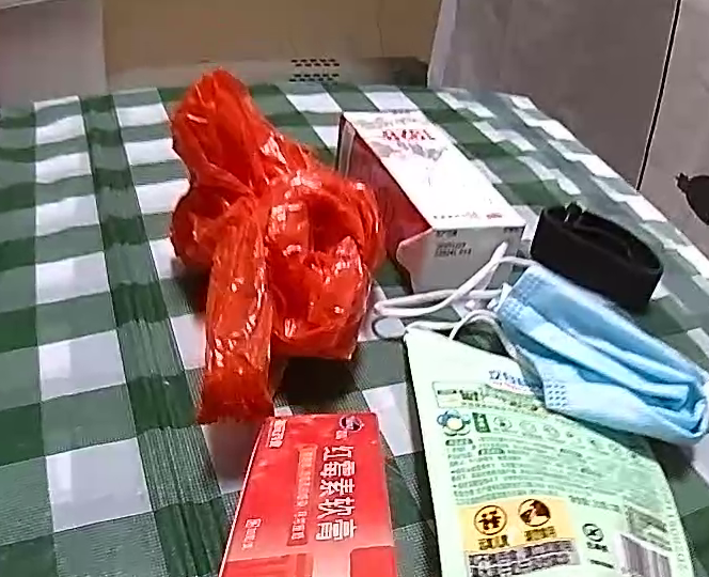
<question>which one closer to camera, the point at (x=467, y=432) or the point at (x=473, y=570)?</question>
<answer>point at (x=473, y=570)</answer>
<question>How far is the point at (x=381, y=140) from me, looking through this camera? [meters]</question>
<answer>0.333</answer>
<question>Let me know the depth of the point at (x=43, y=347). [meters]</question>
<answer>0.240</answer>
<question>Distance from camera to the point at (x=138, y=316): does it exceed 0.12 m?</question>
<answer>yes</answer>
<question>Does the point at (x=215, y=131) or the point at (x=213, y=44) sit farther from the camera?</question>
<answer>point at (x=213, y=44)</answer>
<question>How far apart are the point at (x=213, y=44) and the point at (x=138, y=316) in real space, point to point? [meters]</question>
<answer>1.016</answer>
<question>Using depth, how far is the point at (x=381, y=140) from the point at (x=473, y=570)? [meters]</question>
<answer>0.227</answer>
